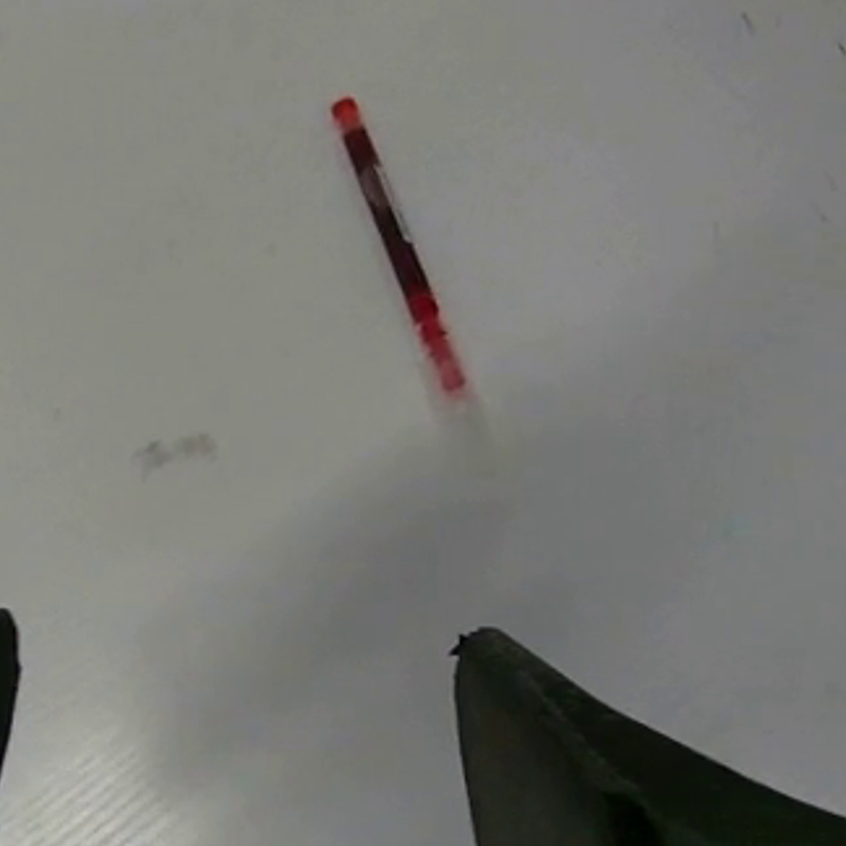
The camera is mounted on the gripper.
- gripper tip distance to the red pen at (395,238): 24.2 centimeters
